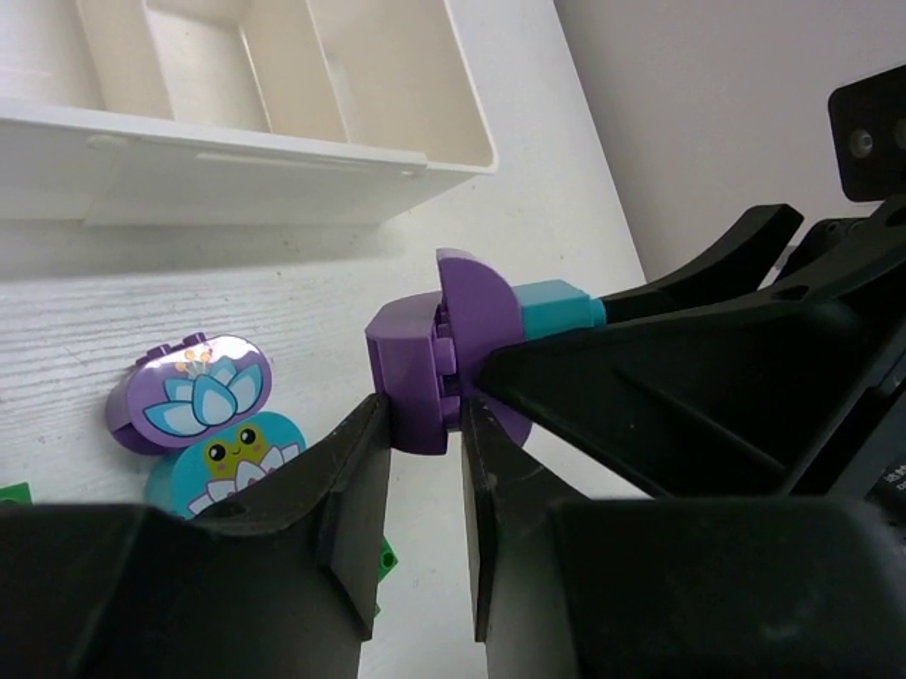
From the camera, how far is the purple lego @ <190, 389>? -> Close to 22.9 centimetres.
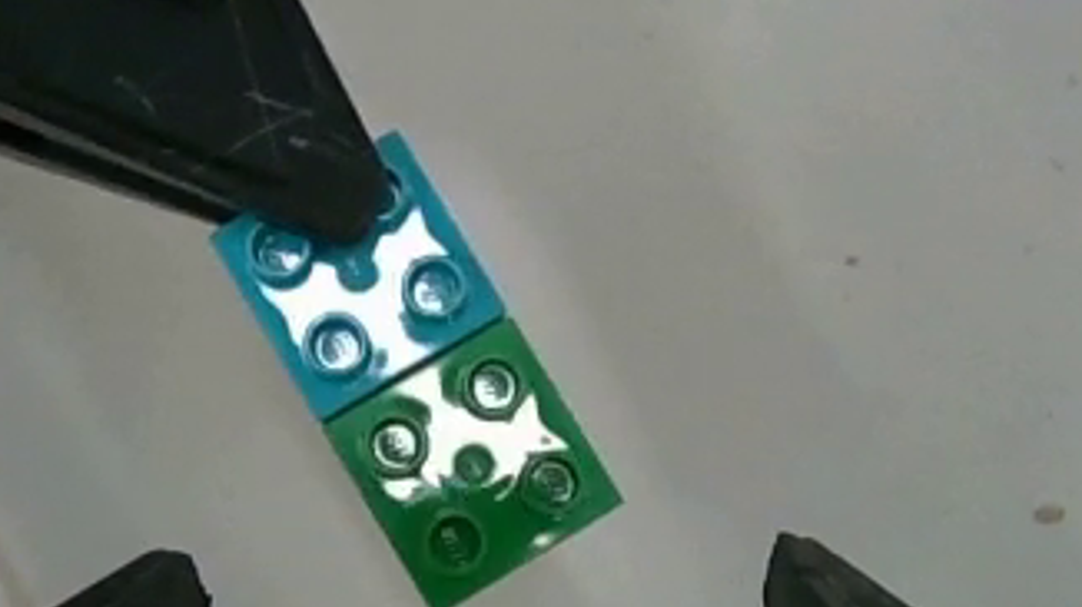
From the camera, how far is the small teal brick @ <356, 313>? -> Close to 18.3 centimetres.
